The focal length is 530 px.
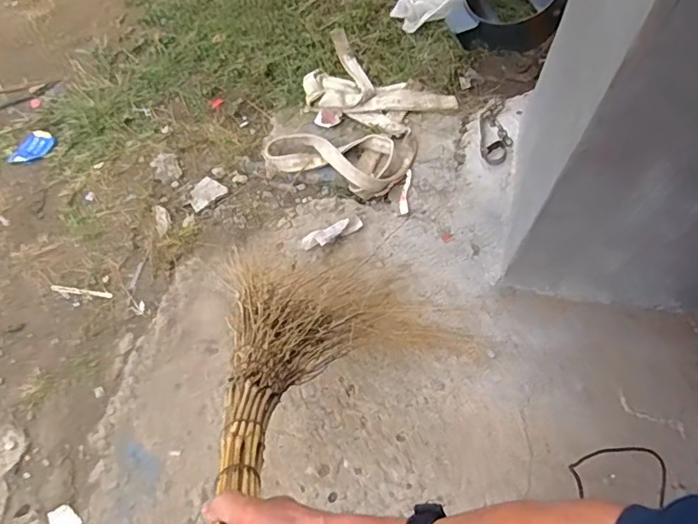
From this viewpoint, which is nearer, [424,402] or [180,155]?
[424,402]

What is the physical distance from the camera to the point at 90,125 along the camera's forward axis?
5.360 feet

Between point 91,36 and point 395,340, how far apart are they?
131.9 centimetres

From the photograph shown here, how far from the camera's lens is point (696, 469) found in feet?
3.496

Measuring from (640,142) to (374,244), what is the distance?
2.606 ft

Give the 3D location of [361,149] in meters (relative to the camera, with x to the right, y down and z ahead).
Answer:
(0.043, -0.311, 1.475)

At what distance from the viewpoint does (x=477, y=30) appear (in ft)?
5.153

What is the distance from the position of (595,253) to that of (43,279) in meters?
1.357

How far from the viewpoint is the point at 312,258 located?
139.0cm

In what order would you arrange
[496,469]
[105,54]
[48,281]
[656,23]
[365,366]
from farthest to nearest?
[105,54] → [48,281] → [365,366] → [496,469] → [656,23]

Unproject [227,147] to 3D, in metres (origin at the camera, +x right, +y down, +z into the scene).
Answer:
(-0.327, -0.320, 1.547)

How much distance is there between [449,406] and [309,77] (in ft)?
3.322

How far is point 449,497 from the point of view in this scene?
115.8 cm

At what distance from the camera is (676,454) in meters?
1.087

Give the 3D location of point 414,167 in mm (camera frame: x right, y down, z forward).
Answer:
(190, -263, 1465)

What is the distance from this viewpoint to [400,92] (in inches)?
59.79

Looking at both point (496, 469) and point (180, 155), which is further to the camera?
point (180, 155)

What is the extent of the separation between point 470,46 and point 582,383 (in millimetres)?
1043

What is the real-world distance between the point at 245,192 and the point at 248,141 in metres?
0.157

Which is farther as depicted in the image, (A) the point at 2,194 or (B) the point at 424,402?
(A) the point at 2,194

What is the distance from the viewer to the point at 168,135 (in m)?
1.593

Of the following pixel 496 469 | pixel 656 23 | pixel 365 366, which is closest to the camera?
pixel 656 23

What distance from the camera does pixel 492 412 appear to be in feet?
3.889
